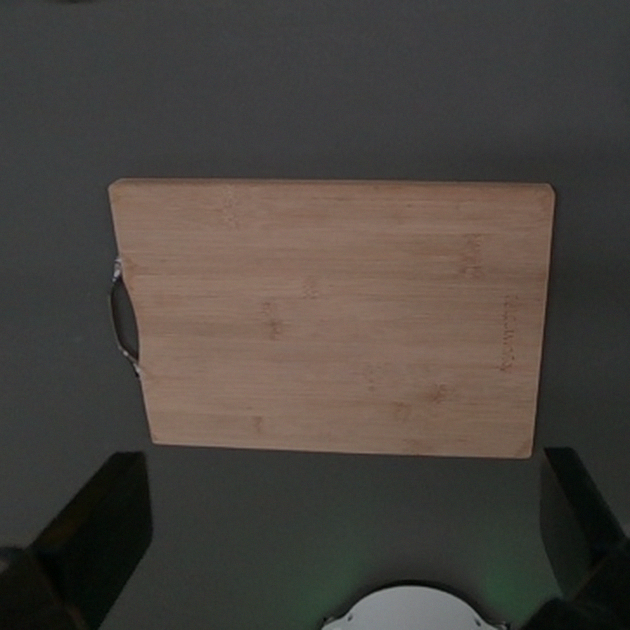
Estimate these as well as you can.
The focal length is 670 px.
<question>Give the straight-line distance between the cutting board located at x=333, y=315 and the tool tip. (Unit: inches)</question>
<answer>14.3 in.</answer>
